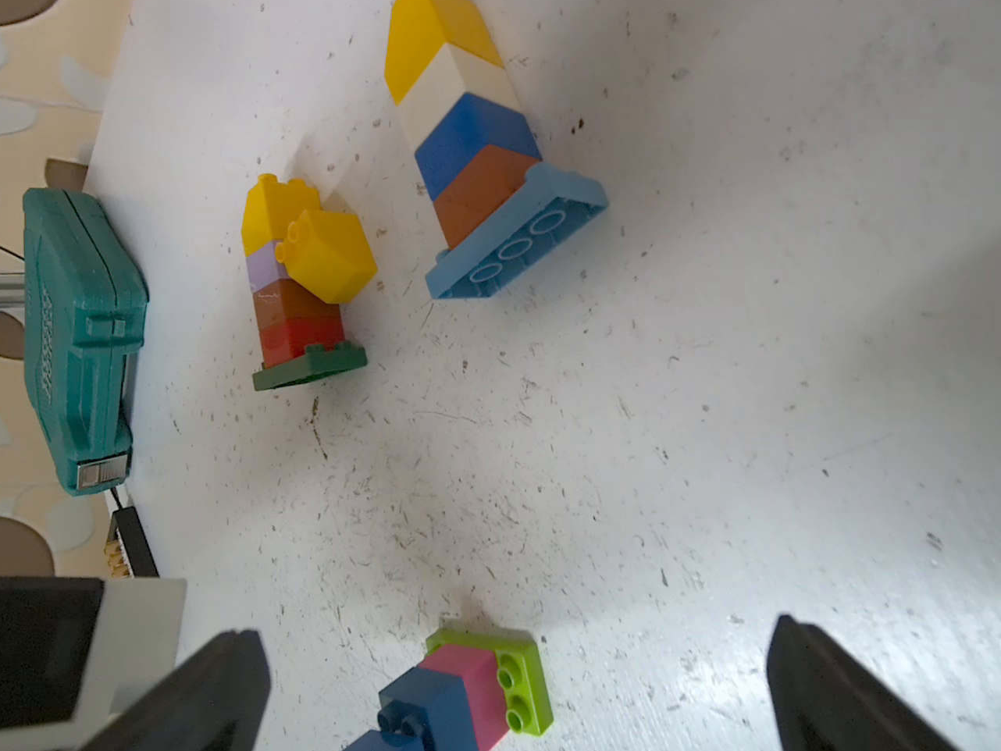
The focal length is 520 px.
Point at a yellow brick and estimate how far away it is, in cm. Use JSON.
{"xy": [435, 19], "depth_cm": 18.0}
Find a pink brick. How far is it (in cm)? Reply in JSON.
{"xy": [456, 660], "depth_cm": 22.3}
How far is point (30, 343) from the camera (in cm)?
59.1
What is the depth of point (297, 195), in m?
0.279
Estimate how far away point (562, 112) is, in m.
0.189
